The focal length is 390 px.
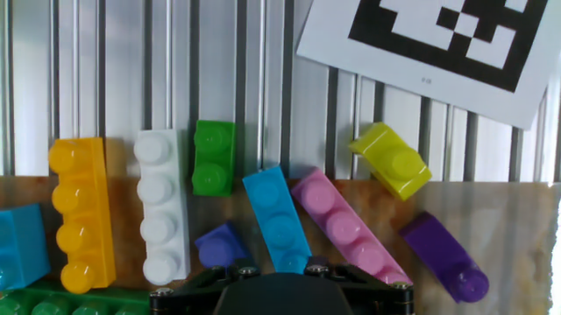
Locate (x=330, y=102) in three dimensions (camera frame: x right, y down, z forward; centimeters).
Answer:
(4.0, -5.3, 34.7)

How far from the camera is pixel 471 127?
1.139 feet

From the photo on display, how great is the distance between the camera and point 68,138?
348 millimetres

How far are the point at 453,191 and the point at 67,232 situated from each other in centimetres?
32.4

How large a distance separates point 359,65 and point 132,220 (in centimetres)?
24.0

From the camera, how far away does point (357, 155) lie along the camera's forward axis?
0.34 meters

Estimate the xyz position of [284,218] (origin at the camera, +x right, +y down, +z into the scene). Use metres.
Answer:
(0.000, 0.042, 0.299)

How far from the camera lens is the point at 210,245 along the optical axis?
12.44 inches

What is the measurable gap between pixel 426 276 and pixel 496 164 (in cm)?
11.6

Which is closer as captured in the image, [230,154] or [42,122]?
[230,154]

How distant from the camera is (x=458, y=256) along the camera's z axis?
1.032 ft

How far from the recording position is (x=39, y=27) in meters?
0.34

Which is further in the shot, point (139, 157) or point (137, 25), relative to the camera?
point (137, 25)

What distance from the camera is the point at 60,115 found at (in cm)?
34.7

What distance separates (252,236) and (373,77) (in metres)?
0.18

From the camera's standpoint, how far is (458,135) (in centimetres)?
34.8

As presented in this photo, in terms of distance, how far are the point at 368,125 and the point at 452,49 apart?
9.5cm

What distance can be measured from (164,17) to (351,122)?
0.605 feet

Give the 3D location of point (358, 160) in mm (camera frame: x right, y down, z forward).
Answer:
(66, -2, 350)

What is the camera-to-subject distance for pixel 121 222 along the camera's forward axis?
0.35m

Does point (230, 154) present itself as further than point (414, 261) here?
No
